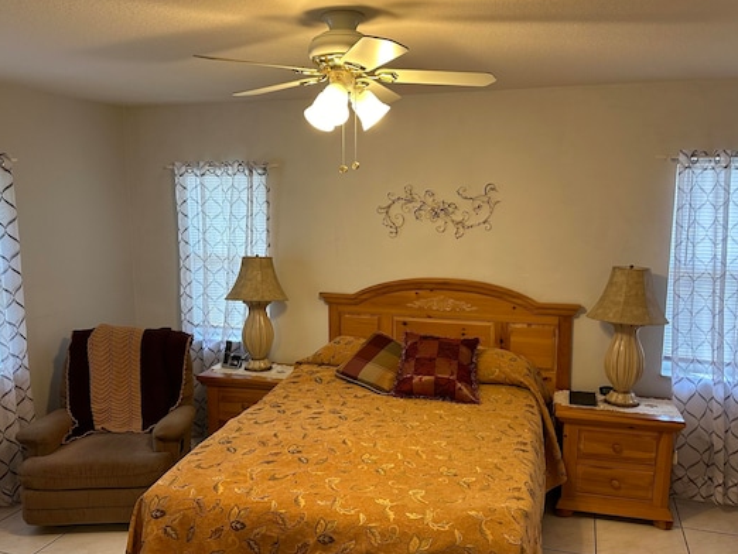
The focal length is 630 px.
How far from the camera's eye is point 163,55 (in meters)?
2.78

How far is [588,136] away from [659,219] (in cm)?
61

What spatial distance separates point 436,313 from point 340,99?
6.56 feet

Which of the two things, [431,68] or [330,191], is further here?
[330,191]

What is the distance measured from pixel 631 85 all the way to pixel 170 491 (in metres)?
3.07

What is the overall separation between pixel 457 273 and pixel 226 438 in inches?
69.7

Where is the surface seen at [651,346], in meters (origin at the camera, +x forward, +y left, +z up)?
(3.59, -1.61, -0.40)

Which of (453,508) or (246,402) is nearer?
(453,508)

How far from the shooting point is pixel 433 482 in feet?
7.60

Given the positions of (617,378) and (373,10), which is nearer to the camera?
(373,10)

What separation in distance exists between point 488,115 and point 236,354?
220 cm

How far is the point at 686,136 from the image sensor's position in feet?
11.3

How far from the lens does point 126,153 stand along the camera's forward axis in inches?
175

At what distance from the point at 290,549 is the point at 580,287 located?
2.33m

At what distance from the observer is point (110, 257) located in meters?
4.33

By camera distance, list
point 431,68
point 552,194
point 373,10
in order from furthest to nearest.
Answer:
point 552,194 > point 431,68 > point 373,10

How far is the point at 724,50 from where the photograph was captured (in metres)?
2.67

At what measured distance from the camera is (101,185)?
13.9 feet

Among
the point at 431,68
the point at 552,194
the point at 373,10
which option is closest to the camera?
the point at 373,10

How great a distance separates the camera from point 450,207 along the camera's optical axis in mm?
3826

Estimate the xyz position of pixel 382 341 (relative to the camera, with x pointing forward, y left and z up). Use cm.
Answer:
(370, -8, -38)

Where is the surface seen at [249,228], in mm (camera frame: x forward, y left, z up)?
(4113, 774, 315)

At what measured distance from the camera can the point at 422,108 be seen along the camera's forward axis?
382cm
